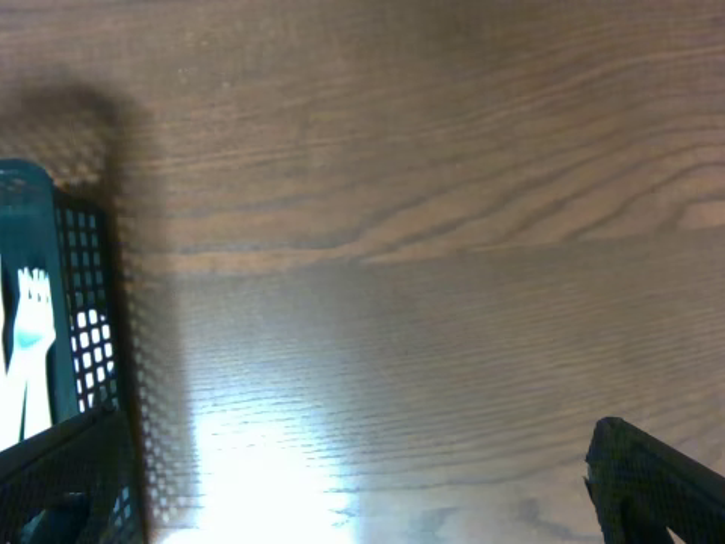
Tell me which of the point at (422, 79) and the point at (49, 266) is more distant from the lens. The point at (422, 79)
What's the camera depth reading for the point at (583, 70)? 340 millimetres
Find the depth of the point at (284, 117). 339 millimetres
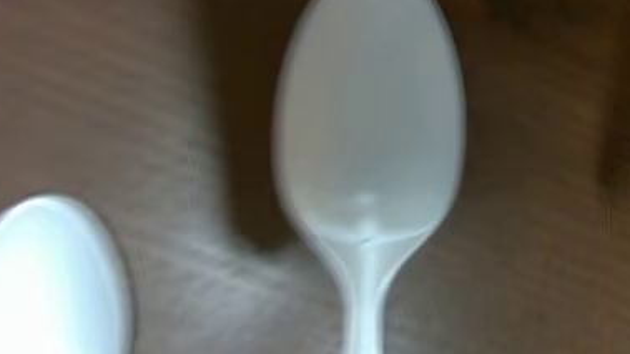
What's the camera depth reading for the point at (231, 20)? 110 millimetres
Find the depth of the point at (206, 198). 122 millimetres
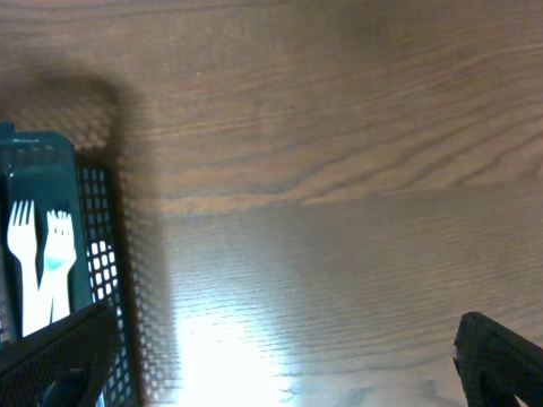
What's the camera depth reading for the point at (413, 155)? 339 millimetres
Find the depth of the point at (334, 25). 338 millimetres
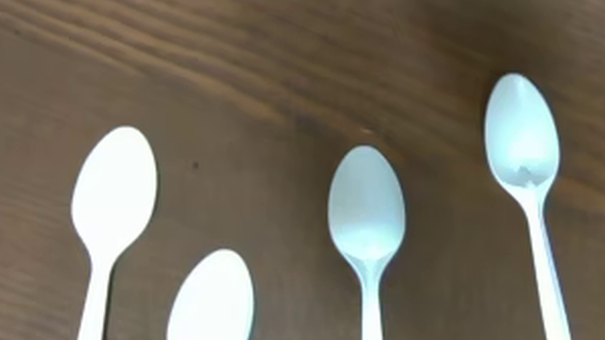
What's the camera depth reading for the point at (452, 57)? 345 millimetres
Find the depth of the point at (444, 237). 318 millimetres
